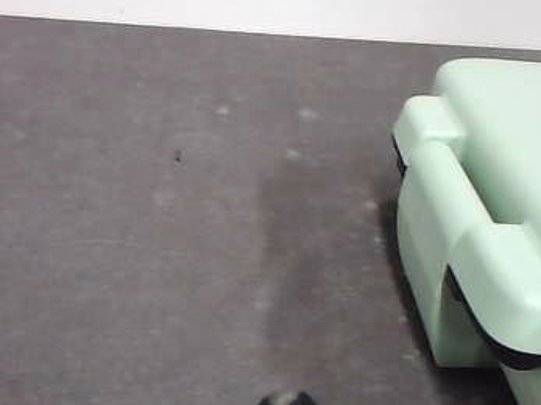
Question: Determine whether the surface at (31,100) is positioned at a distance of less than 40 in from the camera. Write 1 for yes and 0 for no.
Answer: 1

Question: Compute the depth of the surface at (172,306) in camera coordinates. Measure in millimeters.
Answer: 327 mm.

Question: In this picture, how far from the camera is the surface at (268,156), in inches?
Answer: 18.5 in.

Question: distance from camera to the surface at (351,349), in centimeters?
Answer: 30.7 cm.

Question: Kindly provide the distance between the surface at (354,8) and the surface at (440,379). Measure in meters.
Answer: 0.488 m.

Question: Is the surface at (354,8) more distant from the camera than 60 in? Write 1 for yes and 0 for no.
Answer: 0

